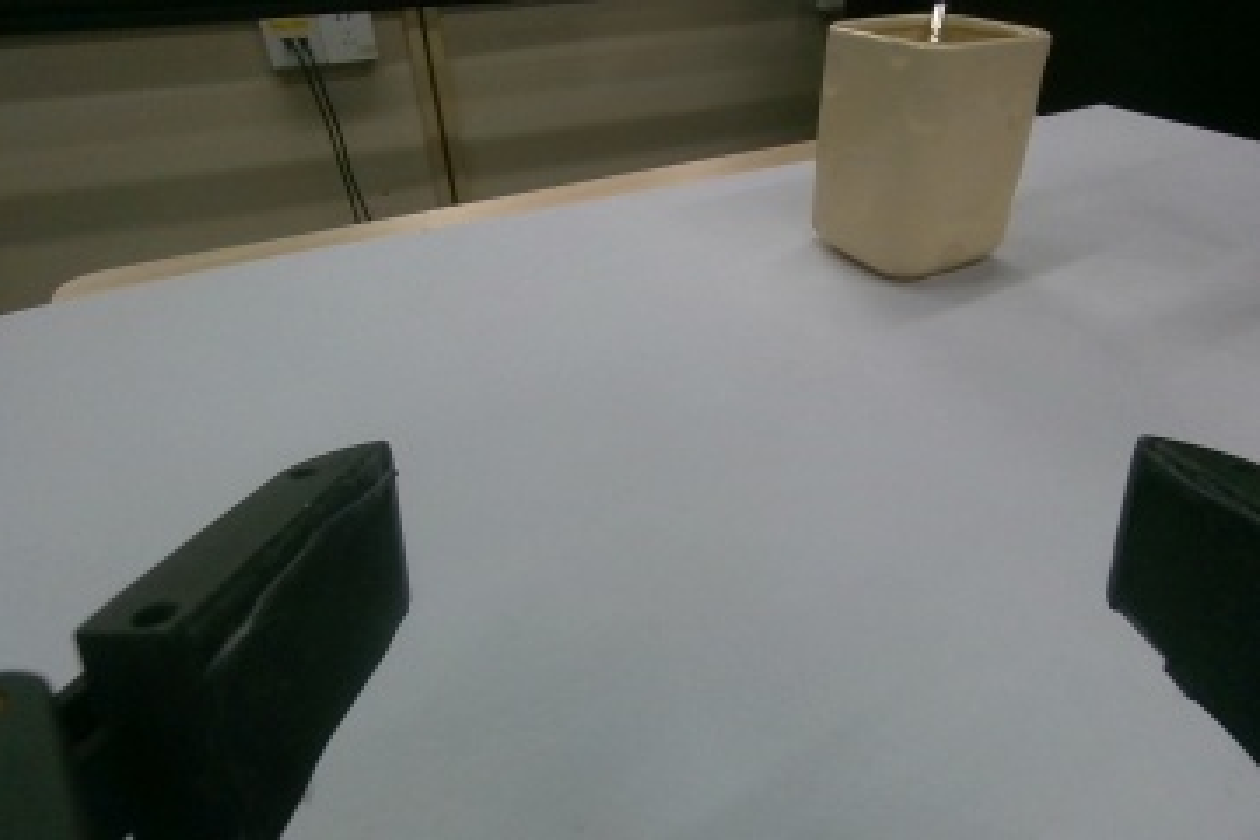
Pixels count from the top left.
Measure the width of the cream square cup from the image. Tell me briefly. 3.7 inches wide.
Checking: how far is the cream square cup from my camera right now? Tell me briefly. 12.7 inches from the camera.
